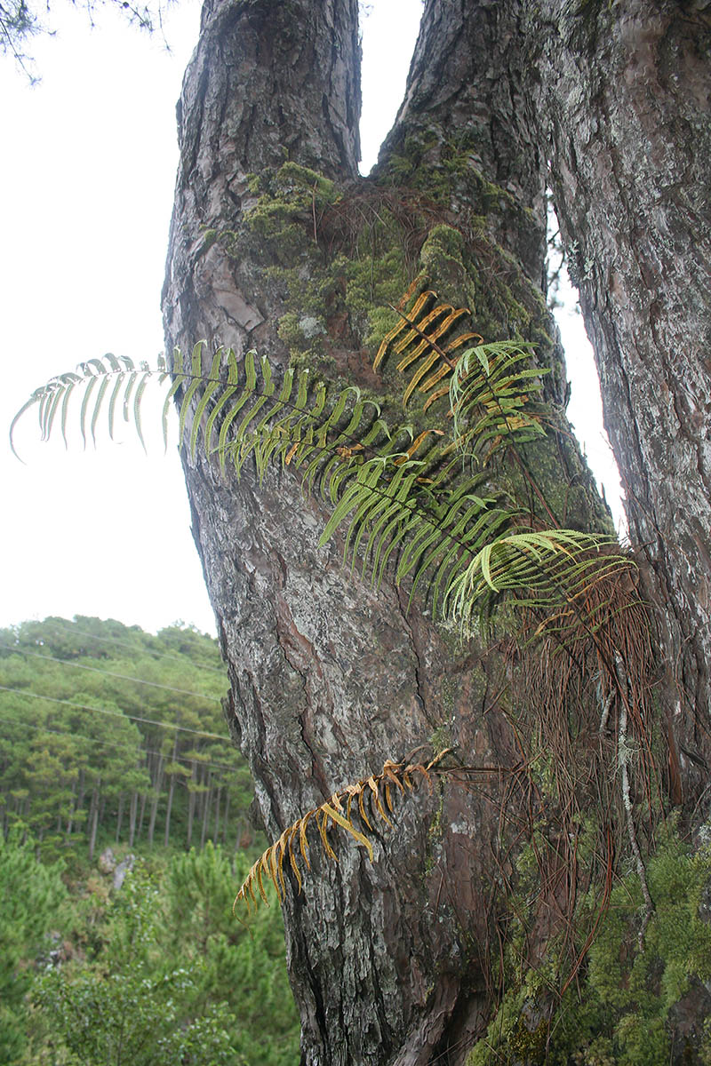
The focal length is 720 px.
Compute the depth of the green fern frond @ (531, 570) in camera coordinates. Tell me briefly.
It's roughly 87.9 centimetres from the lens.
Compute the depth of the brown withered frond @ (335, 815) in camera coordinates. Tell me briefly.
It's roughly 87.2 centimetres from the lens.
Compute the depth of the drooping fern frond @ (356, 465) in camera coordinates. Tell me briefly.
It's roughly 96.4 centimetres from the lens.
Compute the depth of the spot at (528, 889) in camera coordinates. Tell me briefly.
It's roughly 89.1 centimetres from the lens.
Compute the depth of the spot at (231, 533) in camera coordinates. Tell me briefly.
It's roughly 115.4 centimetres from the lens.
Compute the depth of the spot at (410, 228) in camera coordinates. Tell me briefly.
It's roughly 131.1 centimetres from the lens.
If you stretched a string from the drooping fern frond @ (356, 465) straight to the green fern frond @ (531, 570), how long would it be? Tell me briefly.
Around 26.8 centimetres.
